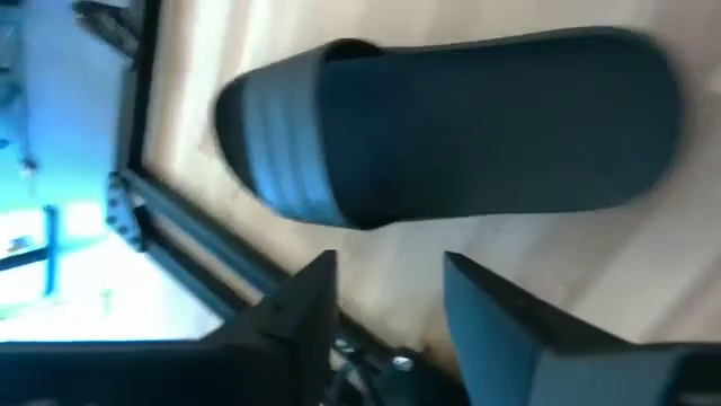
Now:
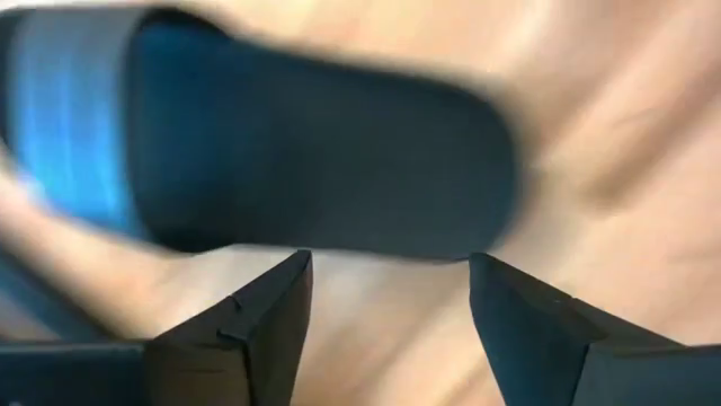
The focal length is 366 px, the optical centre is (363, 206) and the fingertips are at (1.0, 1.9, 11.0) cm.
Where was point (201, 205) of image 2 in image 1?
[375, 190]
